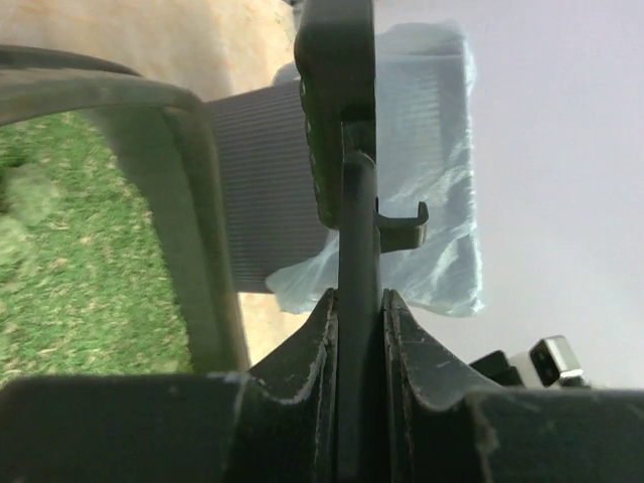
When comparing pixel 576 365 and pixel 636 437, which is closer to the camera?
pixel 636 437

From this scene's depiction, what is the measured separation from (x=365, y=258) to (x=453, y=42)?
0.895ft

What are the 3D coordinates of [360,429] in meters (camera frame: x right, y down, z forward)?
(0.008, 0.039, 0.091)

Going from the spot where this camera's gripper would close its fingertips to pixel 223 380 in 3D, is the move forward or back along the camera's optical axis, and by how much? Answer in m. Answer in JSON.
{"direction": "back", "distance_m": 0.107}

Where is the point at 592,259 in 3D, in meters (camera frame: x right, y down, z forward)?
(0.530, 0.035, 0.803)

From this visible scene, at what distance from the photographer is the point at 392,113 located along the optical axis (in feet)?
1.03

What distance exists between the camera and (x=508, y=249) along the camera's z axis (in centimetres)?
85.8

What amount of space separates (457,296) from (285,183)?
0.573 ft

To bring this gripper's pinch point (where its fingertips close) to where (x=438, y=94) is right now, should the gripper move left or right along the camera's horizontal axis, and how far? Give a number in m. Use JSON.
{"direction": "right", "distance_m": 0.071}

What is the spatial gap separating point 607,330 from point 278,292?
762 millimetres

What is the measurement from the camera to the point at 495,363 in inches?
16.97

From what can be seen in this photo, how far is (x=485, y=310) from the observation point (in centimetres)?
90.5

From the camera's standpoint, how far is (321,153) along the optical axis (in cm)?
15.7

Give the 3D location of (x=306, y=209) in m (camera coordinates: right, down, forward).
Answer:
(-0.013, -0.027, 0.380)

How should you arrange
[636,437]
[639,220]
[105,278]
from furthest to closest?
[639,220]
[105,278]
[636,437]

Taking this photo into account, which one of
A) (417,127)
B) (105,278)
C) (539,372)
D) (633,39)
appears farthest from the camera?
(633,39)

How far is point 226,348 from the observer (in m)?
0.42

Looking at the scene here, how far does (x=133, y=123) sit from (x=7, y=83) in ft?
0.57

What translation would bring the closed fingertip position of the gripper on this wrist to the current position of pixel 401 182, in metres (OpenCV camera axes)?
(0.044, -0.062, 0.162)

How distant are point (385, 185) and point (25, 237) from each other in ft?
0.80

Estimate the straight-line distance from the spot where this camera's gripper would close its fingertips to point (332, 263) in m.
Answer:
0.19

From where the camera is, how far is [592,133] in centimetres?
75.4

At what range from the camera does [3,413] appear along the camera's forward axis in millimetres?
36

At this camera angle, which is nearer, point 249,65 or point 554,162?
point 249,65

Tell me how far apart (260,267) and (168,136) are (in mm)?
138

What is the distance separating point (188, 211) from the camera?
39.1cm

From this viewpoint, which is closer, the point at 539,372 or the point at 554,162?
the point at 539,372
